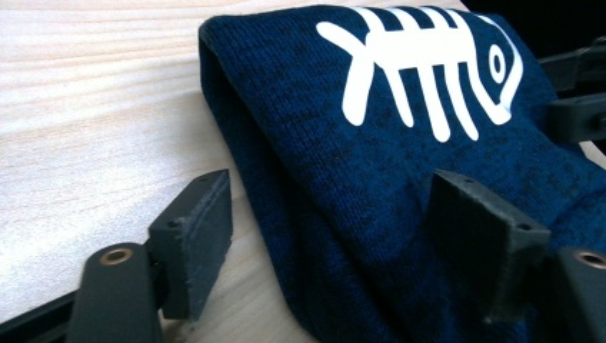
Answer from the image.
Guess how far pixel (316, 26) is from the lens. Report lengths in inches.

4.0 inches.

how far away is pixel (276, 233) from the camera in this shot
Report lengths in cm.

10.2 centimeters.

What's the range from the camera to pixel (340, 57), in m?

0.100 meters.

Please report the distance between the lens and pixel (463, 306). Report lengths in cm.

8.2 centimeters.

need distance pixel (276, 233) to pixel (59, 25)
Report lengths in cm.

11.3 centimeters.

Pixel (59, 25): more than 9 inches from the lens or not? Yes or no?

No.

